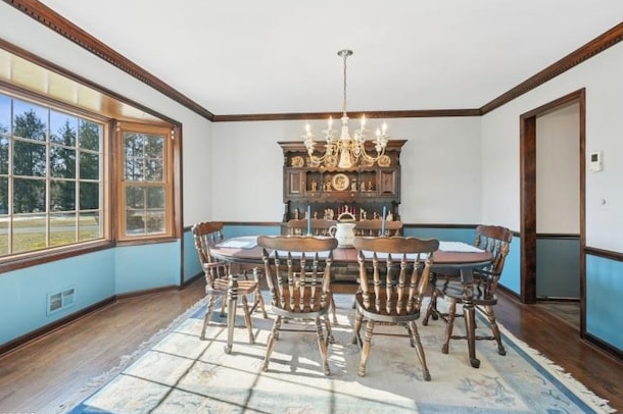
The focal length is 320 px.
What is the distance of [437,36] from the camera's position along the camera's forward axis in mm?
2558

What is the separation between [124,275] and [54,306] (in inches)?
35.2

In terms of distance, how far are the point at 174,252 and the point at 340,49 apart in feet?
10.2

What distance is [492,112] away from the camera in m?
4.45

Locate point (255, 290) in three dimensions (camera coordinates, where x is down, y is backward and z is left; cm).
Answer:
(73, -279, 49)

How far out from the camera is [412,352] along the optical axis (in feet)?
8.09

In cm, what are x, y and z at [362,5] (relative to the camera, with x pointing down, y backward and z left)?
(-135, -215, -34)

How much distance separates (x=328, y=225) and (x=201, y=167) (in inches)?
92.6

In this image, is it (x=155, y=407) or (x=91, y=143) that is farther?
(x=91, y=143)

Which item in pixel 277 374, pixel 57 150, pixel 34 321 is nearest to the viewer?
pixel 277 374

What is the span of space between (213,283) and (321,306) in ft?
3.51

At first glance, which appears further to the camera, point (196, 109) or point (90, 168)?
point (196, 109)

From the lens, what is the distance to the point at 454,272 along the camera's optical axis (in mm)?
2551

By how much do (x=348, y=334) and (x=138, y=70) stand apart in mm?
3242

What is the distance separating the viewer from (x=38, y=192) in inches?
116

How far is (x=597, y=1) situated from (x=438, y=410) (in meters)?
2.77

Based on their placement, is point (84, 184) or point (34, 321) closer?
point (34, 321)

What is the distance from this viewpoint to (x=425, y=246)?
77.5 inches

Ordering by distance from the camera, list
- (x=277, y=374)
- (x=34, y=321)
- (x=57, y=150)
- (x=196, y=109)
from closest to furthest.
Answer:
(x=277, y=374), (x=34, y=321), (x=57, y=150), (x=196, y=109)

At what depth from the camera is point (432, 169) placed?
4835mm

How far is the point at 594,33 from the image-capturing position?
2.54 metres

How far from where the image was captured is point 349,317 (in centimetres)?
318

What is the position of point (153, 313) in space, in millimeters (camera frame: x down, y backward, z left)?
(1099, -3253, 1625)
